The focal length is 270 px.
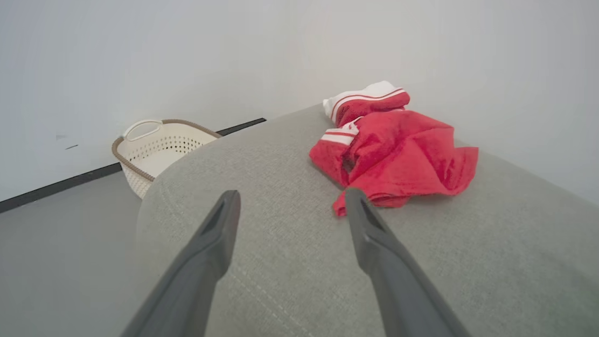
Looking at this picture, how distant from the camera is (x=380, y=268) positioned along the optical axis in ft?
0.251

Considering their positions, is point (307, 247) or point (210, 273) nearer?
point (210, 273)

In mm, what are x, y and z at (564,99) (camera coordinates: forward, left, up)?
(532, -559, 144)

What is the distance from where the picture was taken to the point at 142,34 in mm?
692

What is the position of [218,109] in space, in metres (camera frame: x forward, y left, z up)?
(1.025, 0.317, 0.232)

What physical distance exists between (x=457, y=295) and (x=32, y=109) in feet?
3.057

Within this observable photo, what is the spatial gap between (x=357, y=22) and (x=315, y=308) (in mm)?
711

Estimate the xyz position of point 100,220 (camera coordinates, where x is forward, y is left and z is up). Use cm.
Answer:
(68.2, 52.0, -13.5)

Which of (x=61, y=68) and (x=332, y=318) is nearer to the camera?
(x=332, y=318)

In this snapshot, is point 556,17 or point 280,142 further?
point 556,17

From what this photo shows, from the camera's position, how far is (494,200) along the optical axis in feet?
1.118

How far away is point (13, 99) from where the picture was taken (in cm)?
58.1

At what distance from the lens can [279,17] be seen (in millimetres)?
832

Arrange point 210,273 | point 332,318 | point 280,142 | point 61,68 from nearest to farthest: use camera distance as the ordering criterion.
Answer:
point 210,273
point 332,318
point 280,142
point 61,68

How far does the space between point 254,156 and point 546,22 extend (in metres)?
0.636

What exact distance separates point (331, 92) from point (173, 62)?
1.658 ft

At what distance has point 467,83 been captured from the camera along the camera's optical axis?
620 millimetres

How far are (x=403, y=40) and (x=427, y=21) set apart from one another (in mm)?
69

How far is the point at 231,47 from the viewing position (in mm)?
898

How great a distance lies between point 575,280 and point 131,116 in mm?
1013

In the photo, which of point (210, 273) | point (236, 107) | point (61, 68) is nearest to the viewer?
point (210, 273)

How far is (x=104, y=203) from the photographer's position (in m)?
0.732

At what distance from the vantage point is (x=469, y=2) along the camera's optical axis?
21.55 inches
